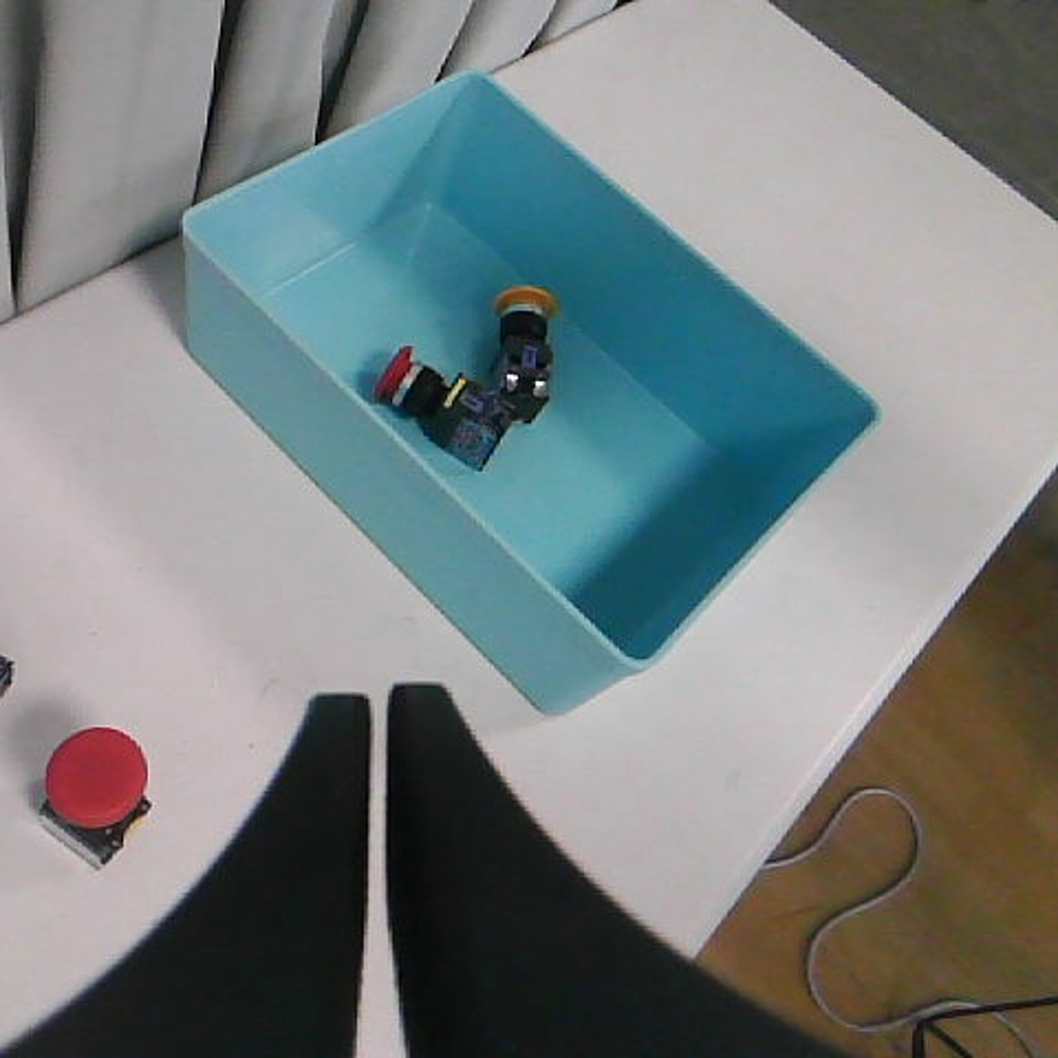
Ranking the red button near (93, 776) and the box by distance from the camera, which comes out farther? Answer: The box.
Is the red button near (93, 776) small enough across to fit a 2 centimetres opening? Answer: No.
